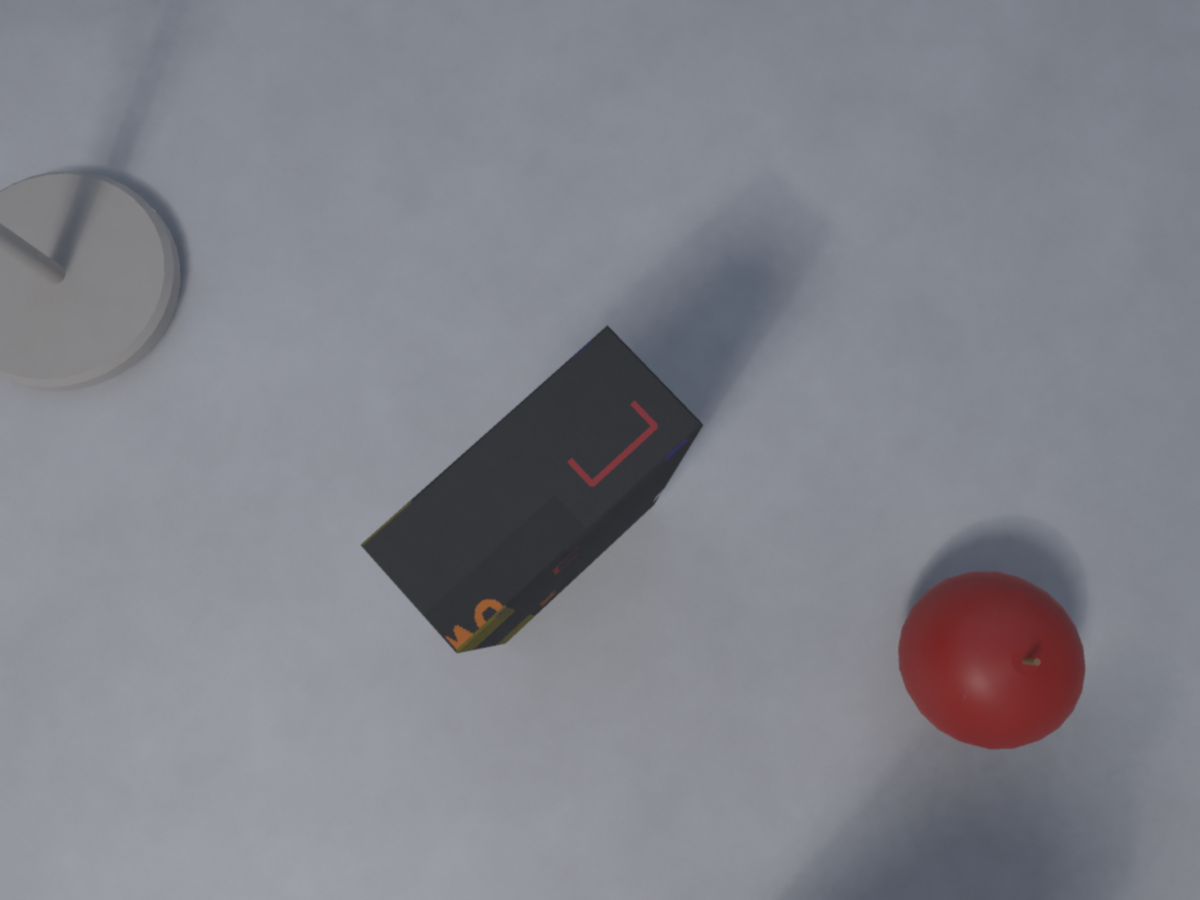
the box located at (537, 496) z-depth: 27 cm.
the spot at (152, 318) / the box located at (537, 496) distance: 27 cm.
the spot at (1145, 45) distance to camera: 50 cm.
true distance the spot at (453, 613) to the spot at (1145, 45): 47 cm.
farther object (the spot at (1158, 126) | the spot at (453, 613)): The spot at (1158, 126).
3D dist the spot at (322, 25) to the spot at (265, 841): 39 cm.
